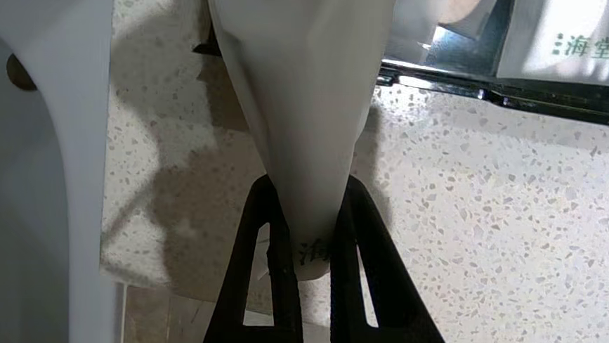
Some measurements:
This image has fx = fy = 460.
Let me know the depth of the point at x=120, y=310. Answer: The camera is 22.9 inches from the point at x=120, y=310.
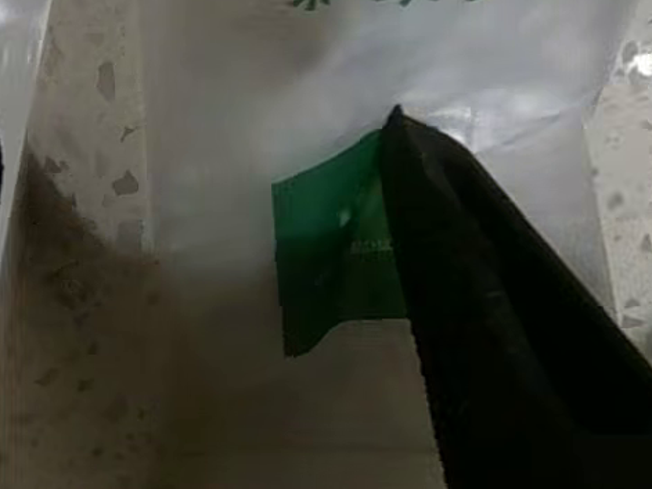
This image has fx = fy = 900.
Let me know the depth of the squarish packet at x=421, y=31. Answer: The camera is 4.9 inches from the squarish packet at x=421, y=31.
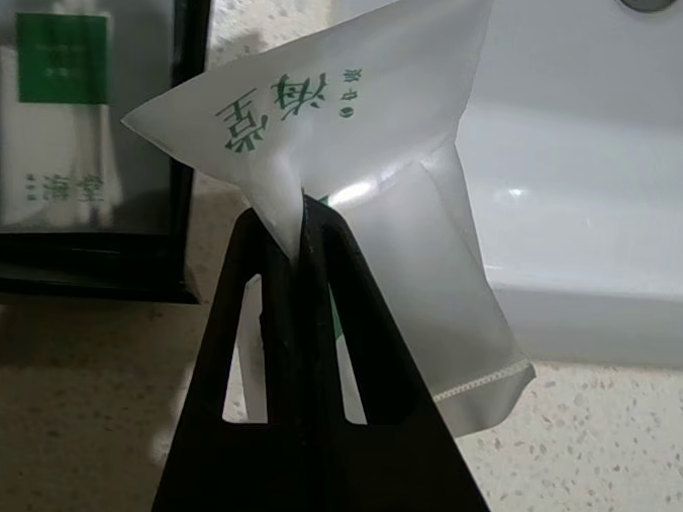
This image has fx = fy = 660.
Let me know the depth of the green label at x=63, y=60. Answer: The camera is 8.3 inches from the green label at x=63, y=60.
